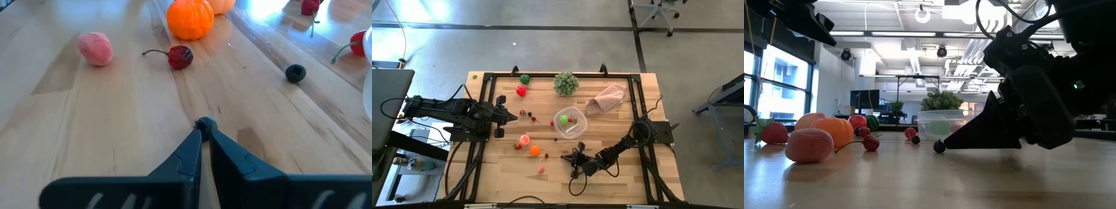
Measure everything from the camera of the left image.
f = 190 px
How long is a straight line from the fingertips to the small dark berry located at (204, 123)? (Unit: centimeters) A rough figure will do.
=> 1
